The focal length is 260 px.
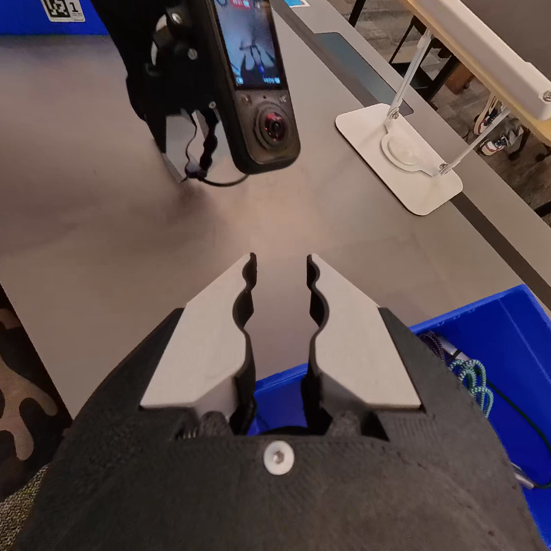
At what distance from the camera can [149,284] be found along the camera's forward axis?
0.845 feet

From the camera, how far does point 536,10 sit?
268 mm

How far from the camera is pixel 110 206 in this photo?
0.920ft

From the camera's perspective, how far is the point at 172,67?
0.17m

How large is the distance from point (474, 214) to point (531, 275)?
0.14 metres

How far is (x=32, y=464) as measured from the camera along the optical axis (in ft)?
0.77

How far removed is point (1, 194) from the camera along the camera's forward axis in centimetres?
25.7

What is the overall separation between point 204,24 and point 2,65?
1.179 ft

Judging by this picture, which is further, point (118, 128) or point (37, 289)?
point (118, 128)

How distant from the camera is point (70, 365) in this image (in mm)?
215

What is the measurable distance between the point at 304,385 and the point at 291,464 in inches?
8.43

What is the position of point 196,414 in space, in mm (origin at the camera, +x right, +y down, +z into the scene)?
(-19, 34, 63)

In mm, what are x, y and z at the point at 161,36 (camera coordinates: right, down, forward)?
(-67, -139, 155)

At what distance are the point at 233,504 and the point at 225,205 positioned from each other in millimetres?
306

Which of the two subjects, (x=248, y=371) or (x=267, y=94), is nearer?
(x=248, y=371)

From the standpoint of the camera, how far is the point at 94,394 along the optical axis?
0.212 feet

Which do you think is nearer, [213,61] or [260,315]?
[213,61]
